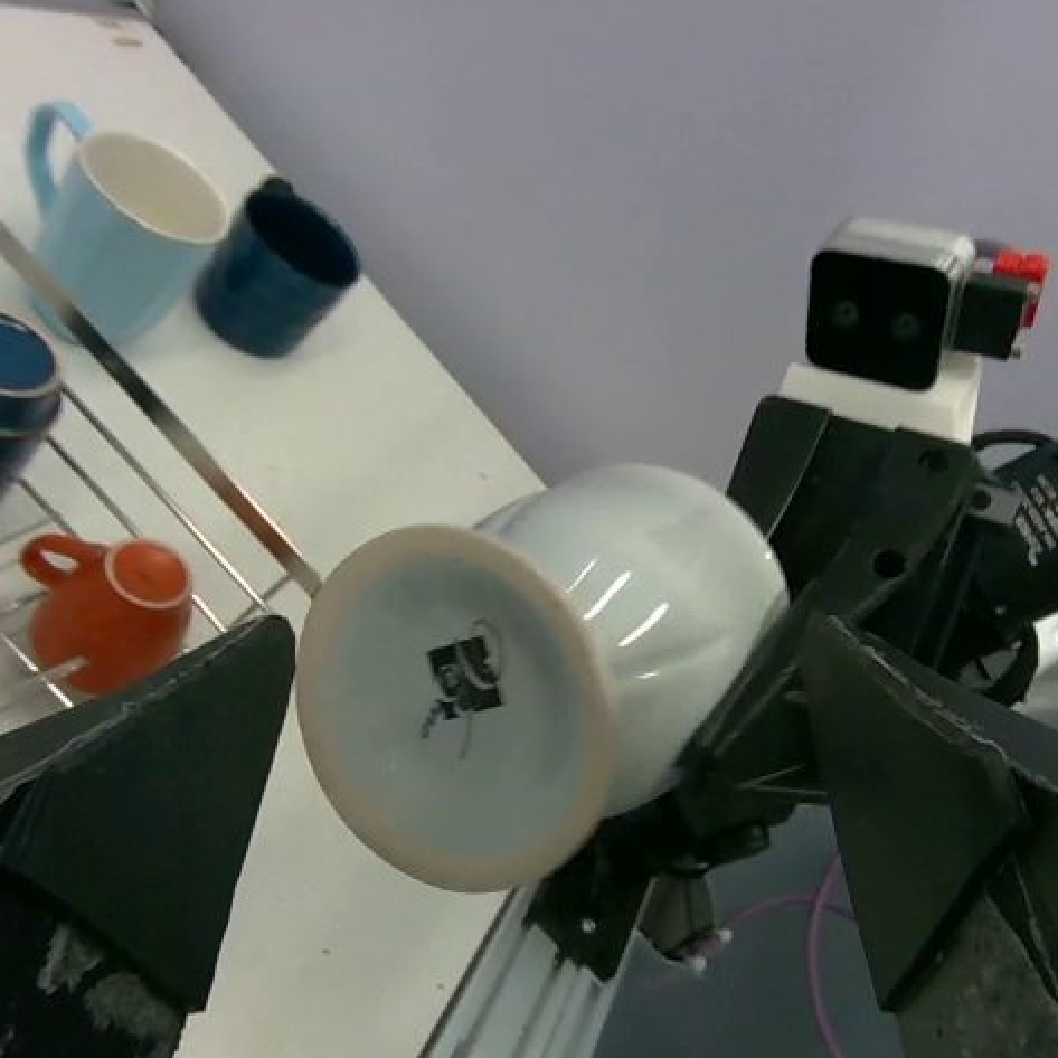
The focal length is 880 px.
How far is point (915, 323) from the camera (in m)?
0.250
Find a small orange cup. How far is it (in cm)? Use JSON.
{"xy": [104, 602], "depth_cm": 37.1}
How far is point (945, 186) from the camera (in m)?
0.659
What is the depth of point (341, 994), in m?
0.427
